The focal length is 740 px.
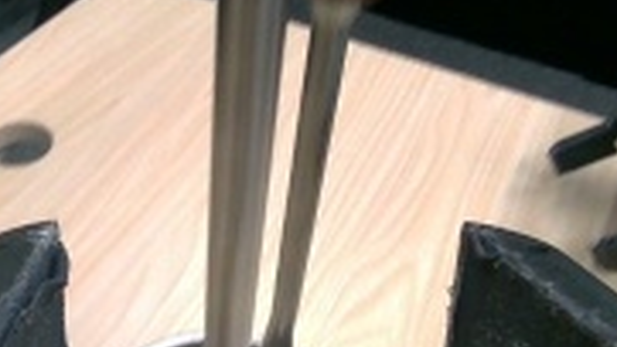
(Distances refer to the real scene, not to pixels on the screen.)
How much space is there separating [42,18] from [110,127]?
1.00 meters

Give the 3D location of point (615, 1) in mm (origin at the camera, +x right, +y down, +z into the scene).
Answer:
(484, -274, 1304)

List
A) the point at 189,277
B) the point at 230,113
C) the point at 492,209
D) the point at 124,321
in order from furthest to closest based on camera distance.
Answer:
the point at 492,209
the point at 189,277
the point at 124,321
the point at 230,113

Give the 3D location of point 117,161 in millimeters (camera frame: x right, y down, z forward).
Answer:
(-133, -8, 501)

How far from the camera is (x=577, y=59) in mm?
1399

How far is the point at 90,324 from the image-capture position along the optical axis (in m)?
0.40

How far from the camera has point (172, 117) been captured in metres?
0.54

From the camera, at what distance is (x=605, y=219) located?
0.52 m

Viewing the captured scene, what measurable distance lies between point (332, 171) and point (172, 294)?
0.515ft

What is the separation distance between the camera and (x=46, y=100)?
540mm

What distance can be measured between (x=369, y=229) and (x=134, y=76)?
22.7 centimetres

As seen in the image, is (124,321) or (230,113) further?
(124,321)

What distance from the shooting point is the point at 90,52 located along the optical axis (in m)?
0.59

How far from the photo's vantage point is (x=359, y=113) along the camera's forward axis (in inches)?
22.79

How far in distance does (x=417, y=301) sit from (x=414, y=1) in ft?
3.65

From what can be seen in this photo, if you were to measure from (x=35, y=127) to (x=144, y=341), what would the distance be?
0.675 feet

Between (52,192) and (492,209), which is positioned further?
(492,209)

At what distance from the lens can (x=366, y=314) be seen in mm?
435

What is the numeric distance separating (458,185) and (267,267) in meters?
0.16

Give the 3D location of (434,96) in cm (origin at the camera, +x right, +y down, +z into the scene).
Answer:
(9.5, -5.9, 60.8)

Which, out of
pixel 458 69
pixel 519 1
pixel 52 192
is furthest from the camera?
pixel 458 69

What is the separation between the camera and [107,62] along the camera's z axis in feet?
1.92

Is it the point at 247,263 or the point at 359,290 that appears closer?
the point at 247,263
